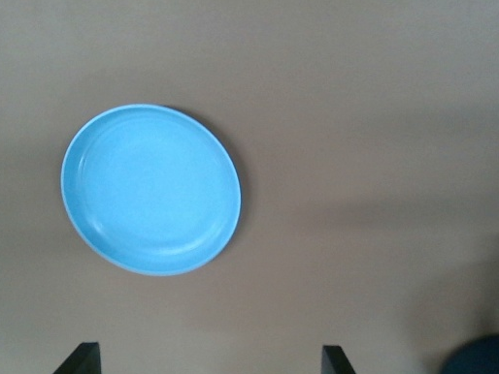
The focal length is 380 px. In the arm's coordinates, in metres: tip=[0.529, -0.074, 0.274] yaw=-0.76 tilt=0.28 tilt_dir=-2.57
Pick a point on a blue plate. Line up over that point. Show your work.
Blue plate: pixel (151, 196)
Going straight down, the gripper lands at: (243, 176)
Error right in the picture ~ -0.105 m
Error up in the picture ~ -0.023 m
Picture right, in the arm's axes = (cos(yaw), sin(yaw)) = (cos(-0.76), sin(-0.76)) = (0.725, -0.689)
Picture up, in the arm's axes = (-sin(yaw), cos(yaw)) = (0.689, 0.725)
Move = error right * picture right + error up * picture up = -0.105 * (0.725, -0.689) + (-0.023) * (0.689, 0.725) = (-0.092, 0.056) m
New position = tip + move = (0.529, -0.074) + (-0.092, 0.056) = (0.437, -0.018) m
Distance to move = sqrt((-0.092)**2 + 0.056**2) = 0.108 m
Lined up before moving (within 0.02 m)? 0.108 >= 0.02, so no
